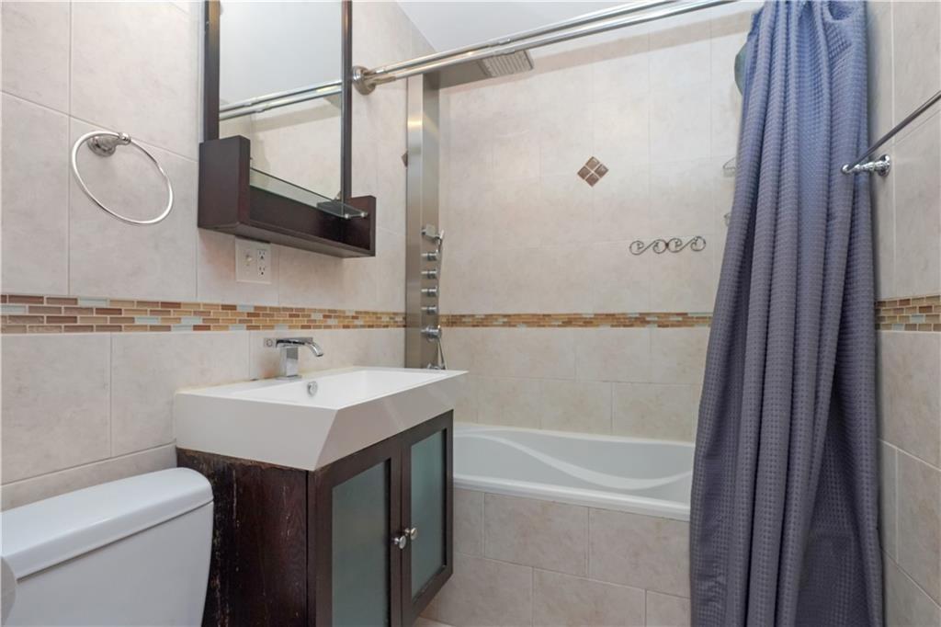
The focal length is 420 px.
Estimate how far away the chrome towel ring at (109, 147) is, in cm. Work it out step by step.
Endpoints: (74, 141), (168, 216)
Real size: about 23.8 cm
Size in pixels = sqrt((168 - 74)^2 + (216 - 141)^2) = 120 px
Depth = focal length * real size / size in pixels = 420 * 23.8 / 120 = 83.3 cm
